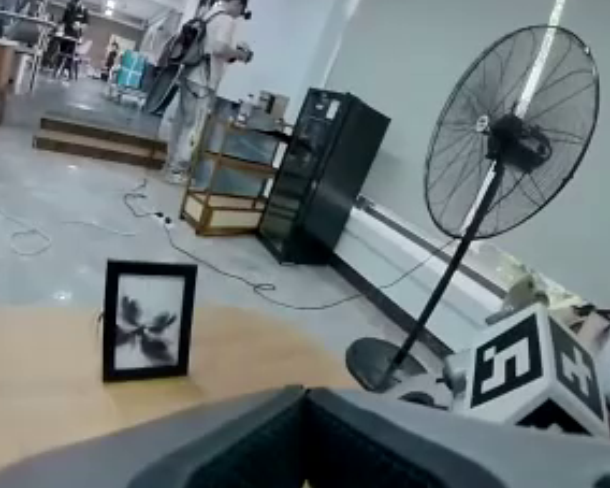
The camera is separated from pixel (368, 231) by 2.06 m.
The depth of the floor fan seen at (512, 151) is 0.99 m.
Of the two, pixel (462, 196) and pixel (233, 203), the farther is pixel (233, 203).
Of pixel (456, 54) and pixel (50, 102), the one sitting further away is pixel (50, 102).
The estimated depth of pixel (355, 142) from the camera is 1.86 m.
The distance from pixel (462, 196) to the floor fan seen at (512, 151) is 0.24 m.
